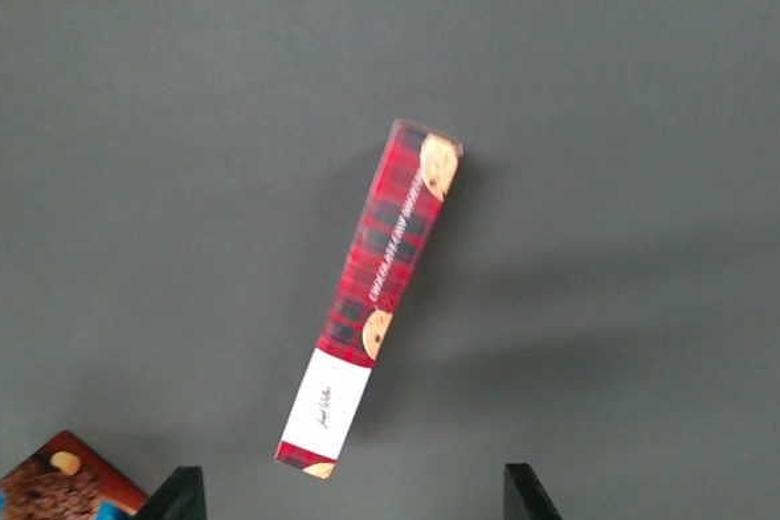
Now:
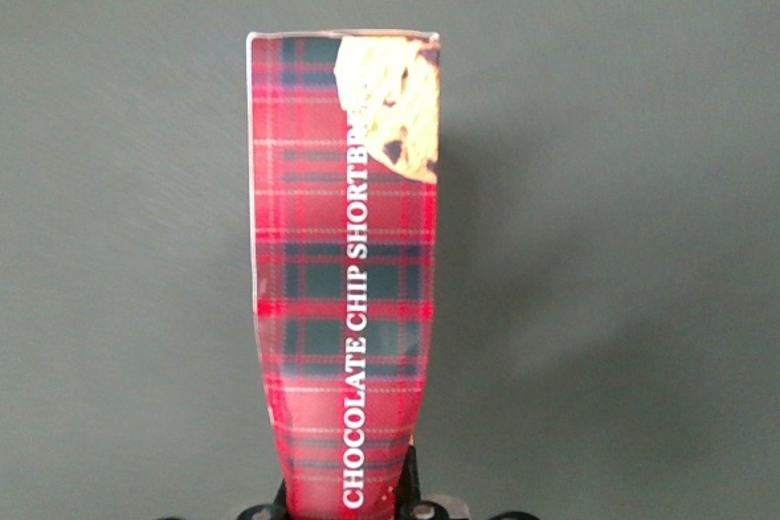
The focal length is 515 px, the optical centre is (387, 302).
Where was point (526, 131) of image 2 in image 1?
[488, 178]
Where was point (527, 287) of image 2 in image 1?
[464, 252]
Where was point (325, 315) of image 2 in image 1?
[385, 238]
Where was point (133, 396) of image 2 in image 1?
[248, 244]
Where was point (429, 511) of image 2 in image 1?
on the gripper
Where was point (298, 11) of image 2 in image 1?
[400, 82]
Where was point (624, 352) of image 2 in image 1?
[499, 298]
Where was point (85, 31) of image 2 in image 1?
[289, 52]
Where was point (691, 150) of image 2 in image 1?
[559, 213]
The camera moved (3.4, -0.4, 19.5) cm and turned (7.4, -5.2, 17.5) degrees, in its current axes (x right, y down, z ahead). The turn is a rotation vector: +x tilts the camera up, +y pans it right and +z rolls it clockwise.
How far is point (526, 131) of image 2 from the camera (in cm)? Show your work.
Same point in image 1: (488, 178)
Lens distortion: small
Corrected for the turn = (488, 178) rotated by (-7.4, 5.2, -17.5) degrees = (501, 213)
Shift in y = 213 - 131 = 82 px
Pixels from centre = 213 - 302 = -89 px
Depth = (focal length × move down - pixels from centre × move ahead) / shift = (515 × (-0.4) - (-89) × 19.5) / 82 = (-206 - (-1735.5)) / 82 = 1529.5 / 82 = 18.7 cm
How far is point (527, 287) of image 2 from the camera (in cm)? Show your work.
Same point in image 1: (464, 252)
Lens distortion: small
Corrected for the turn = (464, 252) rotated by (-7.4, 5.2, -17.5) degrees = (502, 289)
Shift in x = 502 - 527 = -25 px
Pixels from centre = 502 - 387 = 115 px
Depth = (focal length × move right - pixels from centre × move ahead) / shift = (515 × 3.4 - 115 × 19.5) / (-25) = (1751 - 2242.5) / (-25) = -491.5 / (-25) = 19.7 cm
